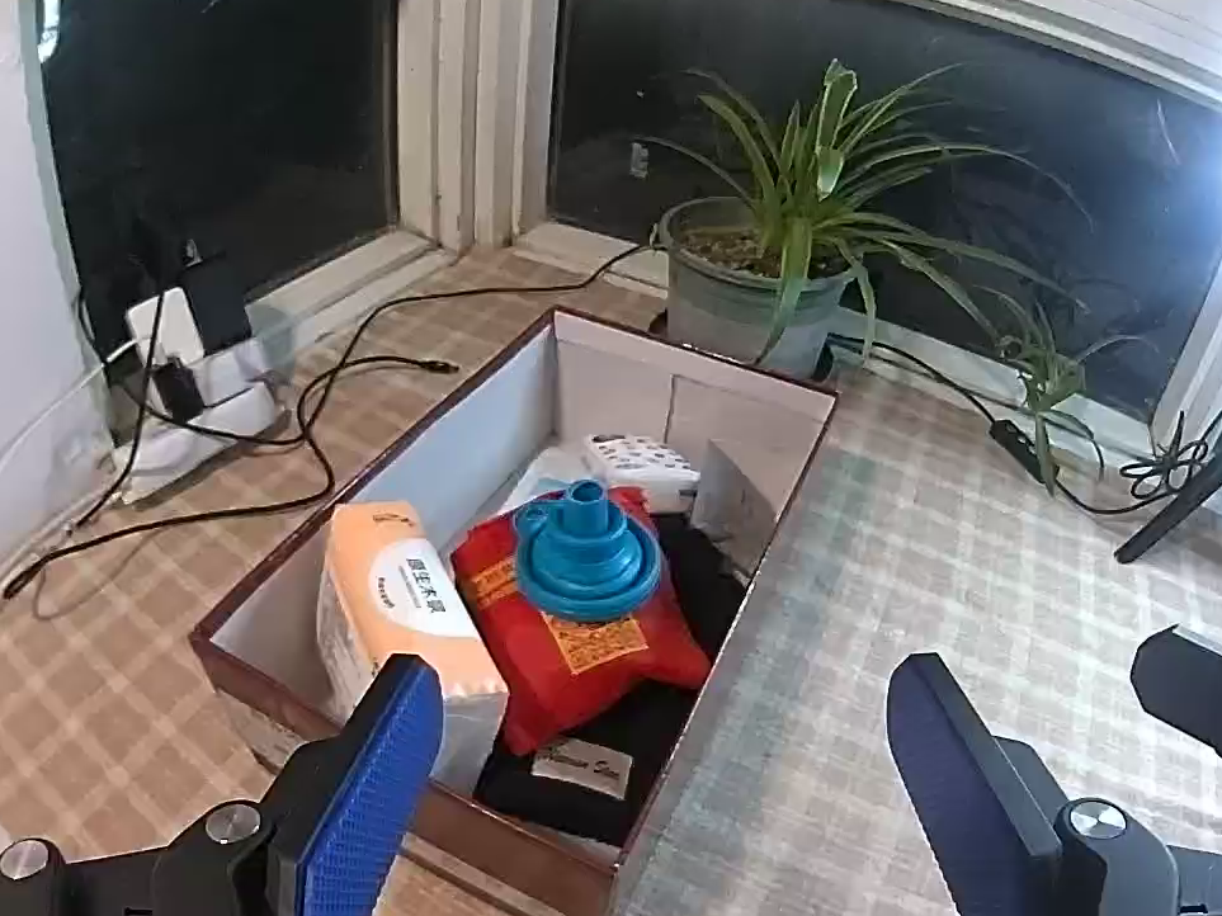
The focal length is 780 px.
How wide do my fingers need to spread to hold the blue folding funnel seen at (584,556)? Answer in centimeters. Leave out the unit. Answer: 6.3
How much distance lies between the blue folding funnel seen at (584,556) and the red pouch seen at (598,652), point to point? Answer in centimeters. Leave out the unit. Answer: 4.0
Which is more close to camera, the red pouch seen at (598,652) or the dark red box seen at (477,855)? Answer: dark red box
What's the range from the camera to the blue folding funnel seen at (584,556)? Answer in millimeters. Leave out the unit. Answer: 310
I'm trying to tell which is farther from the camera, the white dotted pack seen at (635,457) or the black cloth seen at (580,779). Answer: white dotted pack
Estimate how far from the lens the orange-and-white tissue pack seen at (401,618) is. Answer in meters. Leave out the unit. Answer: 0.269
